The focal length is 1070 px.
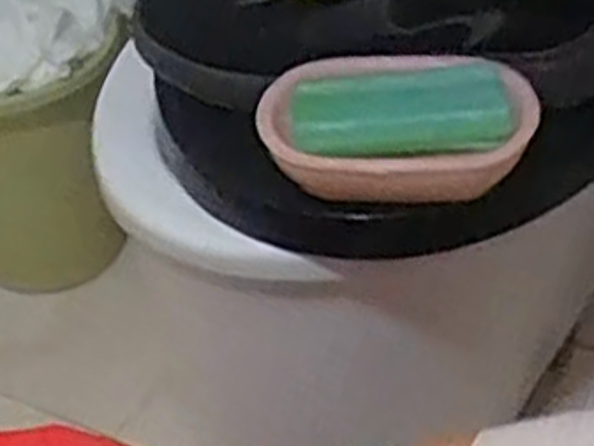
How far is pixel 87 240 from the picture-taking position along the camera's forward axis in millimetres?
1089

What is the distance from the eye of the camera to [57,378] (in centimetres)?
109.1

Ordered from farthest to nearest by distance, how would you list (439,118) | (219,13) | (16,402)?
(16,402), (219,13), (439,118)

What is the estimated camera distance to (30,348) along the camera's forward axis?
1.129 m

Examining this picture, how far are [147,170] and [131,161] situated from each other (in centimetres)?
1.2

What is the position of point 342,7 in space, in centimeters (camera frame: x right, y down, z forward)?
(2.6, -12.2, 61.2)

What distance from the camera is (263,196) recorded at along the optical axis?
2.054ft

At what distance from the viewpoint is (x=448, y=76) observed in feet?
1.960

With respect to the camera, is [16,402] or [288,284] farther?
[16,402]

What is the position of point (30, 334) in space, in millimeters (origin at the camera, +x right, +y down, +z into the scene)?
(-284, 118, 1139)

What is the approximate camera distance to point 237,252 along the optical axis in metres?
0.629

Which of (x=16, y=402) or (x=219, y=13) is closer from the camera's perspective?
(x=219, y=13)

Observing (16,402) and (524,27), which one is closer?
(524,27)

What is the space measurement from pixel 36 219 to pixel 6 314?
143 mm

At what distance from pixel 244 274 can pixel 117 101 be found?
0.138m

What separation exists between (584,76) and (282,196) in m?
0.189

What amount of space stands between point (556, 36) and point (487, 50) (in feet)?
0.126

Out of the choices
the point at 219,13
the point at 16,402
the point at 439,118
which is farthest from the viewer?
the point at 16,402

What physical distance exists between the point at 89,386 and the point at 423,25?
23.93 inches

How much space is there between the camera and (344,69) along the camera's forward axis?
2.019 feet

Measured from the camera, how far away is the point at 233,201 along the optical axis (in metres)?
0.634

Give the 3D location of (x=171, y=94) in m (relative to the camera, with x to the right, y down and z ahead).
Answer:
(-0.076, -0.078, 0.654)

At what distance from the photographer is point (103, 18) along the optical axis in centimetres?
111.3
